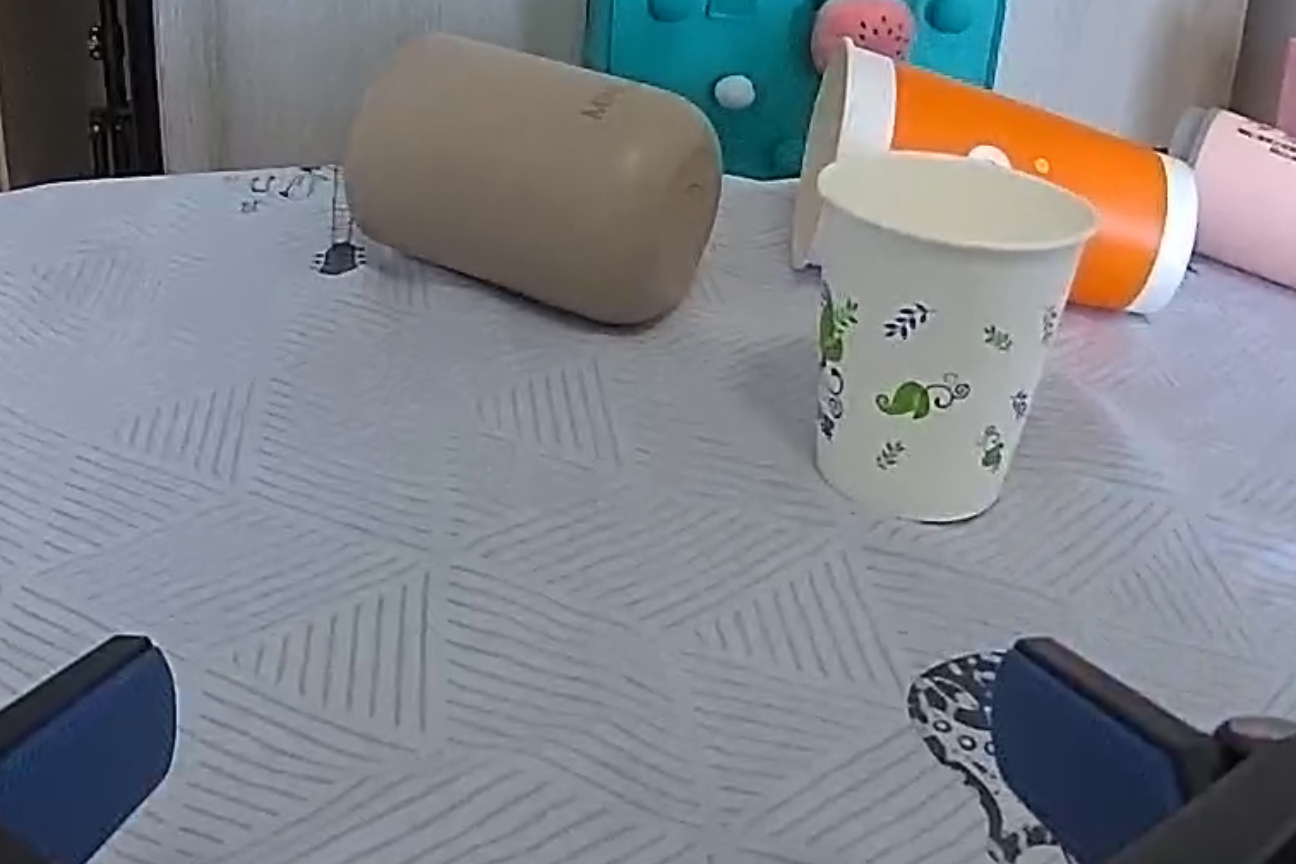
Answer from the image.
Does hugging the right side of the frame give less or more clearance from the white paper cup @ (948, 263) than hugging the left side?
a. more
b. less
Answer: b
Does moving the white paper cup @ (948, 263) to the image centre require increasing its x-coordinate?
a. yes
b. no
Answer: b
